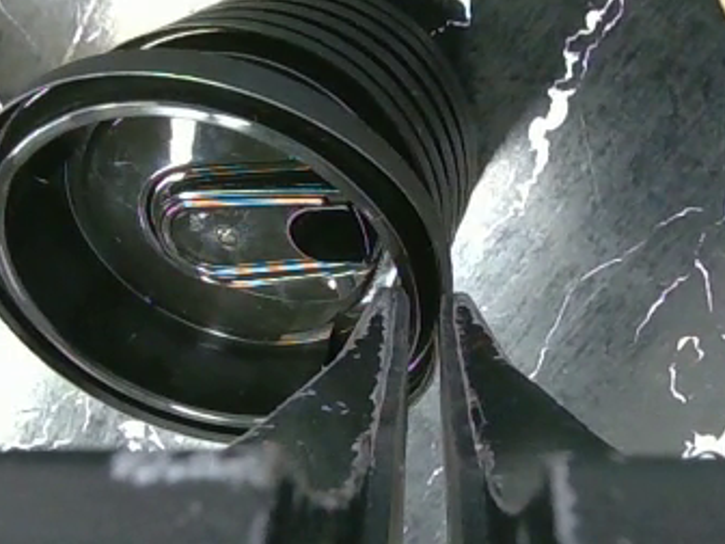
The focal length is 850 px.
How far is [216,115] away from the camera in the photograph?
0.13m

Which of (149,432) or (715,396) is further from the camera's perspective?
(149,432)

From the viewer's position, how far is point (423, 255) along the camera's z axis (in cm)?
14.2

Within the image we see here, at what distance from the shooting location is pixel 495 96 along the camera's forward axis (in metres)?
0.23

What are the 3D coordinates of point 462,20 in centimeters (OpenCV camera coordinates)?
(2.8, -6.9, 22.7)

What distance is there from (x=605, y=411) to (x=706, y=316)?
0.04 meters

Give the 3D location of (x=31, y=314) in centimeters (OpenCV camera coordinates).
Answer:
(-6.2, 0.8, 16.7)

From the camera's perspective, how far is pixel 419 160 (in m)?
0.16

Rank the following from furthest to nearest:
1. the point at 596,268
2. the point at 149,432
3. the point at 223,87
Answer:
the point at 149,432 > the point at 596,268 > the point at 223,87

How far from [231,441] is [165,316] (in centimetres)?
10.5

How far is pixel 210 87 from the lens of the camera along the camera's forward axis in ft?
0.43

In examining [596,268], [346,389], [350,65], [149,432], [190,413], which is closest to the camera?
[346,389]

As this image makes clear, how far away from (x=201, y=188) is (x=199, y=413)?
47mm

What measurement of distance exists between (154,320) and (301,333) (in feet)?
0.10

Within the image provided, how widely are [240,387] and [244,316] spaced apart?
1.5 cm

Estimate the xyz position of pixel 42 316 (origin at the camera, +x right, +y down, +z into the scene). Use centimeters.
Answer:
(-6.0, 0.8, 16.7)

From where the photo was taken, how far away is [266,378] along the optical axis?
0.602 ft

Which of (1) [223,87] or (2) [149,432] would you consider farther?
(2) [149,432]

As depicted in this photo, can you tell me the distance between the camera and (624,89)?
0.732 ft

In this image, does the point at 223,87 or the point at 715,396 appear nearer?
the point at 223,87

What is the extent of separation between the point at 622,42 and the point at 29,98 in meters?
0.15

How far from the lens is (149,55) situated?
0.14m

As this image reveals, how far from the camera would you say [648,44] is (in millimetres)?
216
